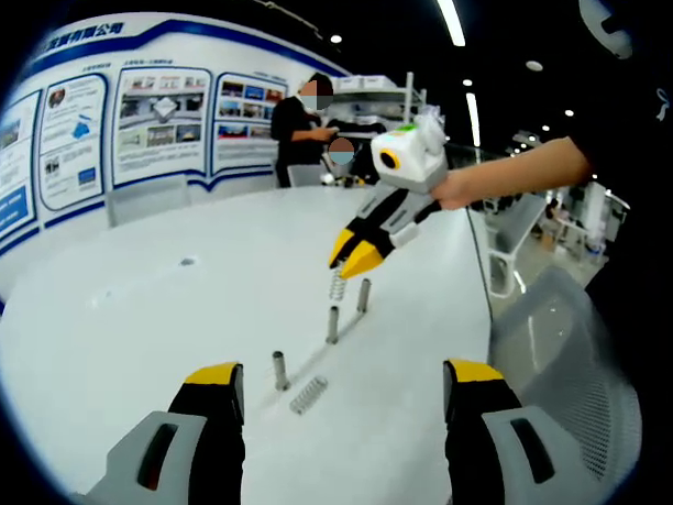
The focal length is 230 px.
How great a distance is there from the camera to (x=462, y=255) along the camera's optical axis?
63.9cm

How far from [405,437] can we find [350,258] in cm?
20.7

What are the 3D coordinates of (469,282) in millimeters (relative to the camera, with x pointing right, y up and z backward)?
(316, -70, -490)

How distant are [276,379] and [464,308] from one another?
360 millimetres

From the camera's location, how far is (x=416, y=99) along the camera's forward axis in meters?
2.161

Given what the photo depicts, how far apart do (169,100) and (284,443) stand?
237.7 cm

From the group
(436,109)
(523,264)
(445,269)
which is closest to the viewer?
(445,269)

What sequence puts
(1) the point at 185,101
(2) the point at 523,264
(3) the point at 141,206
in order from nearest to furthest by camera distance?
1. (3) the point at 141,206
2. (1) the point at 185,101
3. (2) the point at 523,264

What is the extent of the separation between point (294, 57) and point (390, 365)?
10.824 feet

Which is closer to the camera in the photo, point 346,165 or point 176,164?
point 176,164

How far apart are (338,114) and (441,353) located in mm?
3598

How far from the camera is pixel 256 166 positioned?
7.959ft

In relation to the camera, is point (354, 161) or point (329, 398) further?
point (354, 161)

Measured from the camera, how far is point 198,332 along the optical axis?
0.282m

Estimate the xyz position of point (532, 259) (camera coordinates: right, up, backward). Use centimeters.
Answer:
(273.7, -8.1, -240.3)

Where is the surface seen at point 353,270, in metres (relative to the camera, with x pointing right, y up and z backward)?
(0.018, -0.019, -0.247)

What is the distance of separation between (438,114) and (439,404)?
354.7 cm

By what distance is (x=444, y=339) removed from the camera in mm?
319

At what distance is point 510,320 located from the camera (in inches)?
11.96

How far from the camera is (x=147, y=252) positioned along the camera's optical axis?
18.83 inches

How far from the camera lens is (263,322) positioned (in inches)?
12.85

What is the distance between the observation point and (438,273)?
52.1 cm

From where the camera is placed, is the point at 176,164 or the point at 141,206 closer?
the point at 141,206
